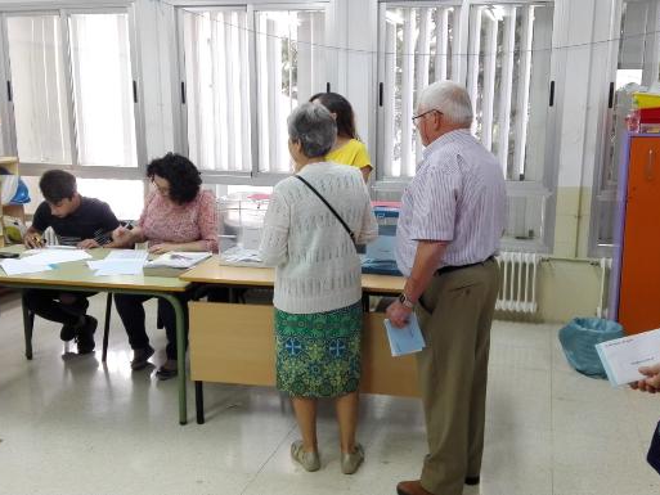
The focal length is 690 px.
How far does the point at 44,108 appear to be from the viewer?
5259 millimetres

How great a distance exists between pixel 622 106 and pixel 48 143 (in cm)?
411

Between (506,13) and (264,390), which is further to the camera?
(506,13)

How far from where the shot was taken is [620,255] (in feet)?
12.5

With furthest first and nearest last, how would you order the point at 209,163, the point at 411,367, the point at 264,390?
1. the point at 209,163
2. the point at 264,390
3. the point at 411,367

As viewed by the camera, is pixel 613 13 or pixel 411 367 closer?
pixel 411 367

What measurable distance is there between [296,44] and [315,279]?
2.72 metres

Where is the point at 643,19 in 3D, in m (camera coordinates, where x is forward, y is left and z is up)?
(4.07, -1.84, 1.34)

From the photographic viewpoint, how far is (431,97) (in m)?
2.18

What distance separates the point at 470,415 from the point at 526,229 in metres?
2.42

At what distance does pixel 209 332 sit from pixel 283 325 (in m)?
0.54

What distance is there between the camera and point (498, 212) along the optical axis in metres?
2.17

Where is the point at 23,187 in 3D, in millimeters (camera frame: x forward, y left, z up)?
(4992, 2237, 442)

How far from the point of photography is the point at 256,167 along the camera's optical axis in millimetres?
4867

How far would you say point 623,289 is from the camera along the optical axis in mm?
3829

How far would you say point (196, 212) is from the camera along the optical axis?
11.9 feet

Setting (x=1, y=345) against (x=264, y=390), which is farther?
(x=1, y=345)

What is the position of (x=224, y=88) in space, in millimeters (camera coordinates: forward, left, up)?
(4840, 744, 1125)

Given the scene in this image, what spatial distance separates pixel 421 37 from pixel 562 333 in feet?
6.73

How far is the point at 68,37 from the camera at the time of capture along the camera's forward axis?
5.04 m

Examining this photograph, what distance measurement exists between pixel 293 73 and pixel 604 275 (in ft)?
7.89

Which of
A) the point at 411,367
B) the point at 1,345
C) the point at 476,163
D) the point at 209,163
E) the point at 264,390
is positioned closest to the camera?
the point at 476,163

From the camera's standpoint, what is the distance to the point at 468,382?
2246 mm
